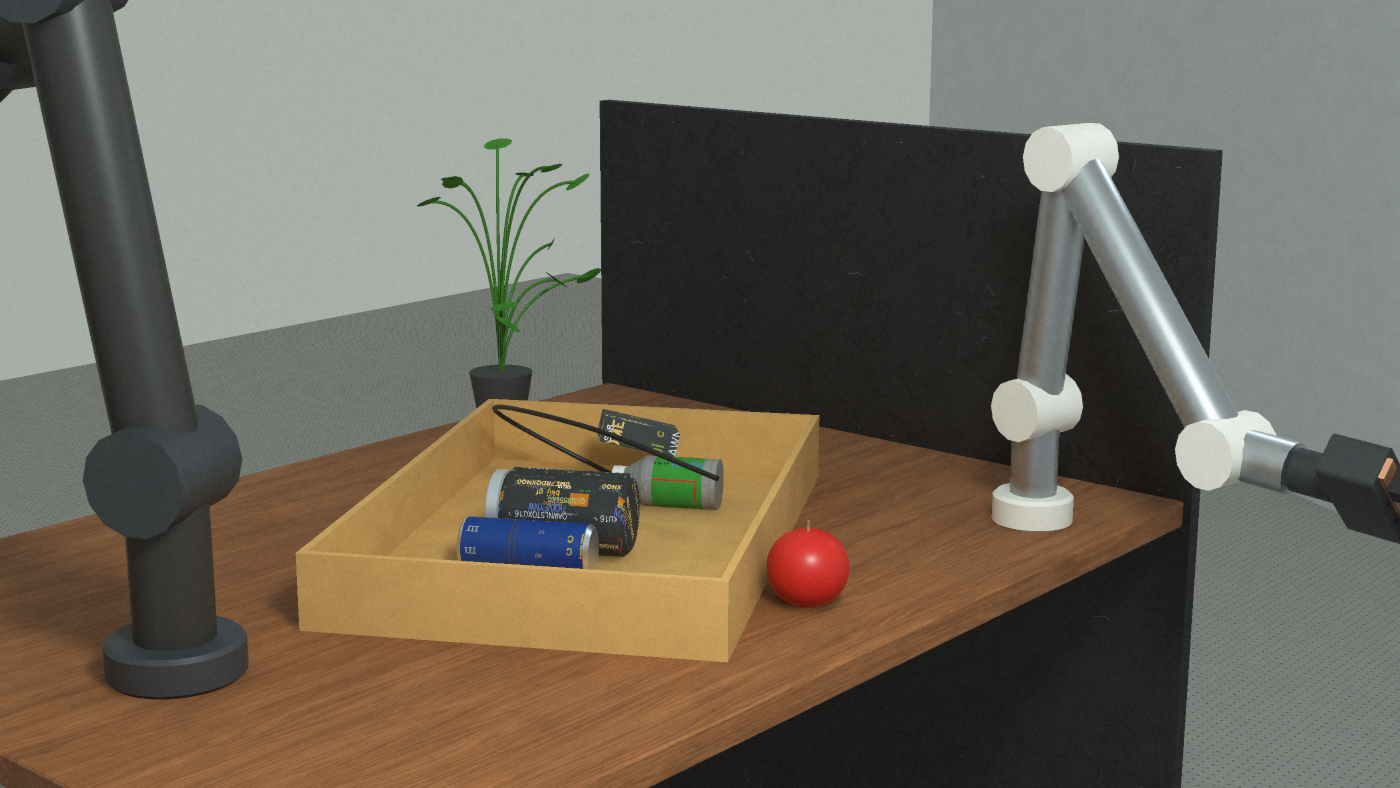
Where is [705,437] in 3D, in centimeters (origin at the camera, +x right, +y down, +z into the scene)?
(0.6, 5.1, 230.4)

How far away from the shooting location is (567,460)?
2.34m

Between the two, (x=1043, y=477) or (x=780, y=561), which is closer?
(x=780, y=561)

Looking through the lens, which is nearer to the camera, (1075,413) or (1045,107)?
(1075,413)

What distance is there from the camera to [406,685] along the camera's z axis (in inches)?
65.79

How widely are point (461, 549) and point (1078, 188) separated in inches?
28.16

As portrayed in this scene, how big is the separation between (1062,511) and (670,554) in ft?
1.40

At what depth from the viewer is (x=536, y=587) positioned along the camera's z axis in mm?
1743

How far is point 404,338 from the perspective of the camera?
7053 mm

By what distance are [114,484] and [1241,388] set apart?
4230 millimetres

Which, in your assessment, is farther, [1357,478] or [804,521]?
[804,521]

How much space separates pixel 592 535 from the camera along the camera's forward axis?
75.83 inches

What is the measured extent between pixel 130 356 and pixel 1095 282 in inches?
43.90

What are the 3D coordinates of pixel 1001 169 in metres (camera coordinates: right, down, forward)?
(0.351, -0.262, 2.281)

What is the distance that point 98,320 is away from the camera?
1.60 m

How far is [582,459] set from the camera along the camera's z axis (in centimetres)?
227.8

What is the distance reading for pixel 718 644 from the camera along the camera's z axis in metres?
1.72
